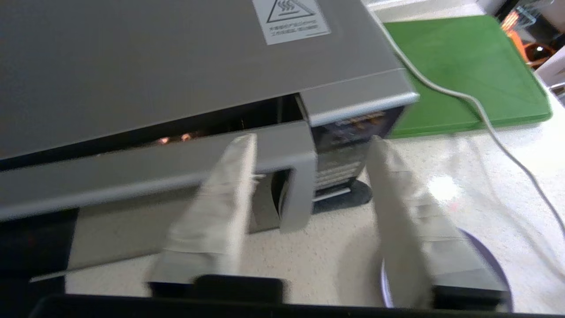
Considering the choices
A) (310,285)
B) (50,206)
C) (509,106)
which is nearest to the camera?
(50,206)

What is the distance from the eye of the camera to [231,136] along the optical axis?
0.21 meters

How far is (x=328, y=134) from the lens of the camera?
0.794 feet

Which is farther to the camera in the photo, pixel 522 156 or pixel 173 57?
pixel 522 156

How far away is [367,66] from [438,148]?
14.89 inches

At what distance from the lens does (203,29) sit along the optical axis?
0.835ft

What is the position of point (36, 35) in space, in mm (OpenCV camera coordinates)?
(-222, -113, 254)

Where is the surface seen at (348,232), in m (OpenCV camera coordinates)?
(0.106, 0.117, 0.467)

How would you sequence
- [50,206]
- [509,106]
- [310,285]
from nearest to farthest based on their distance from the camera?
[50,206] < [310,285] < [509,106]

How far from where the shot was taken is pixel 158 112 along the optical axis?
220 millimetres

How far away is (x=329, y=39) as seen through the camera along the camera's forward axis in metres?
0.25

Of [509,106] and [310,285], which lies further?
[509,106]

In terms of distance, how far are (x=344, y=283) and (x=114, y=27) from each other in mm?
437

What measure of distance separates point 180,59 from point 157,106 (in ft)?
0.16

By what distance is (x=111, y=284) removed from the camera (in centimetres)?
42.4

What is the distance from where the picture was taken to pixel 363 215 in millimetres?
478

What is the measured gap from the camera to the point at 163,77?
9.19 inches

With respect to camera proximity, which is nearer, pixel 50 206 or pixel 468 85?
pixel 50 206

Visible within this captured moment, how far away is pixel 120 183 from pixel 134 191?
1.1 centimetres

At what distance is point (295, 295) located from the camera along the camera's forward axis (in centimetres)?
42.7

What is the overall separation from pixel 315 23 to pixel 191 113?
13.8 centimetres

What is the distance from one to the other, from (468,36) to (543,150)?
0.28 metres

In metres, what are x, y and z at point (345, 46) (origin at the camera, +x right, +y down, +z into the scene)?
(0.054, -0.099, 0.245)
